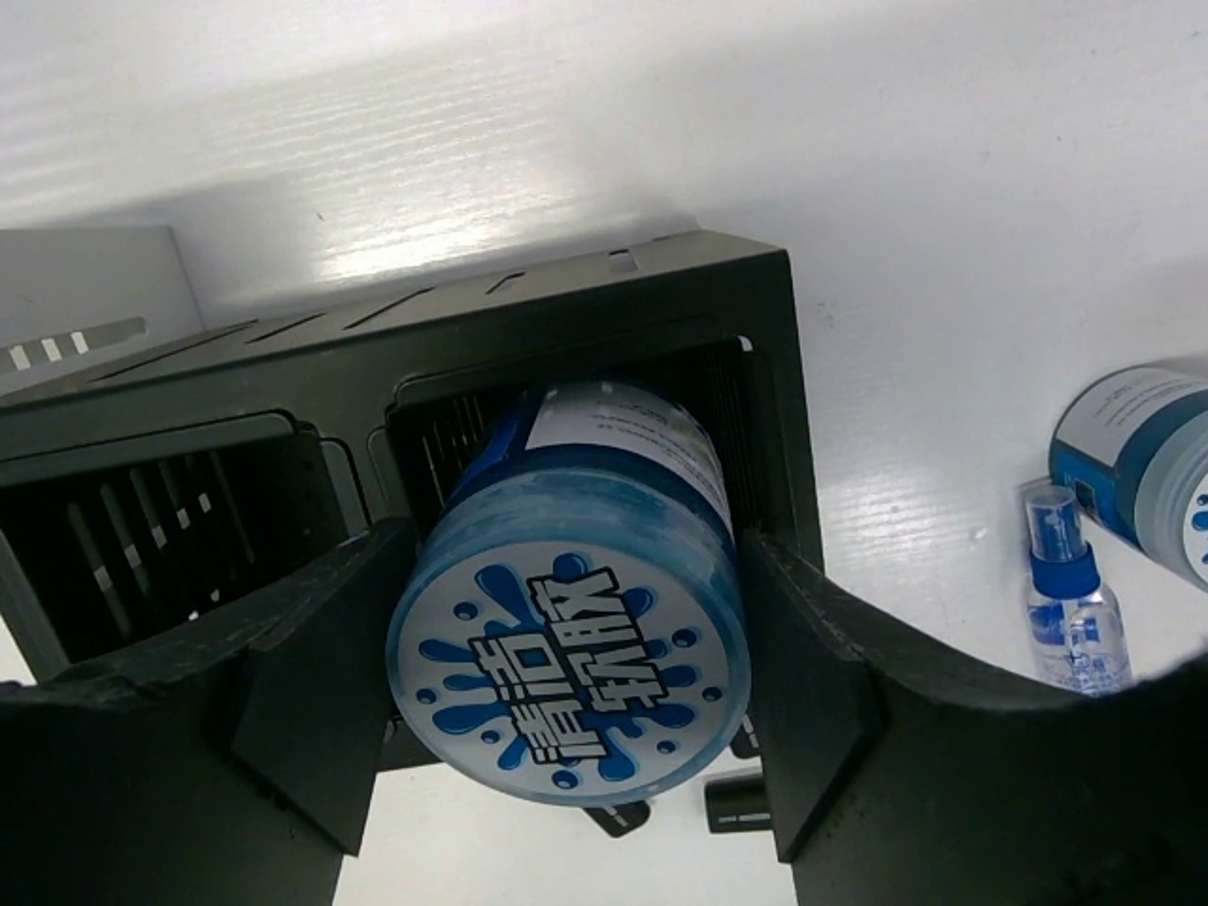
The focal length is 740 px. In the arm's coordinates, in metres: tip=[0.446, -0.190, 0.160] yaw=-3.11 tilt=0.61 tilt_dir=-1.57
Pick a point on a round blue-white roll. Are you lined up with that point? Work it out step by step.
Round blue-white roll: pixel (567, 652)
Where the gripper would land if it went straight down: (573, 542)
Gap right in the picture ≈ 0.000 m
Gap up in the picture ≈ -0.005 m
Picture right, in the arm's axes = (cos(yaw), sin(yaw)) = (cos(-3.11), sin(-3.11)) = (-1.000, -0.032)
Picture up, in the arm's axes = (-sin(yaw), cos(yaw)) = (0.032, -1.000)
Move = gap right × picture right + gap up × picture up = 0.000 × (-1.000, -0.032) + (-0.005) × (0.032, -1.000) = (0.000, 0.005) m
Target = tip + move = (0.446, -0.190) + (0.000, 0.005) = (0.446, -0.185) m
Distance to move = √(0.000² + 0.005²) = 0.005 m
Lined up (within 0.02 m)? 0.005 < 0.02, so yes
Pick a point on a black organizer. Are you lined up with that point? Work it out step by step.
Black organizer: pixel (567, 312)
Where the gripper would land if it went straight down: (573, 542)
Gap right in the picture ≈ -0.002 m
Gap up in the picture ≈ 0.044 m
Picture right, in the arm's axes = (cos(yaw), sin(yaw)) = (cos(-3.11), sin(-3.11)) = (-1.000, -0.032)
Picture up, in the arm's axes = (-sin(yaw), cos(yaw)) = (0.032, -1.000)
Move = gap right × picture right + gap up × picture up = -0.002 × (-1.000, -0.032) + 0.044 × (0.032, -1.000) = (0.003, -0.044) m
Target = tip + move = (0.446, -0.190) + (0.003, -0.044) = (0.449, -0.234) m
Distance to move = √(0.003² + (-0.044)²) = 0.044 m
Lined up (within 0.02 m)? 0.044 ≥ 0.02, so no
